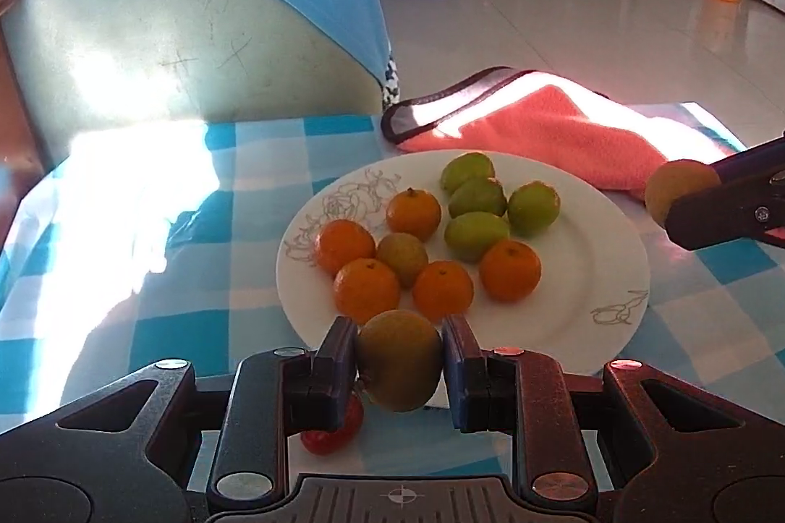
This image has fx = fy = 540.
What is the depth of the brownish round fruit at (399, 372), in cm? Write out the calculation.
True size ~ 2.8 cm
Opposite edges: (399, 309), (399, 411)
Apparent size = 411 - 309 = 102 px
Distance from the camera = focal length * true size / apparent size = 540 * 2.8 / 102 = 14.8 cm
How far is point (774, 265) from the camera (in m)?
0.29
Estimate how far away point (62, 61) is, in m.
0.37
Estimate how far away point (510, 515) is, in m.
0.05
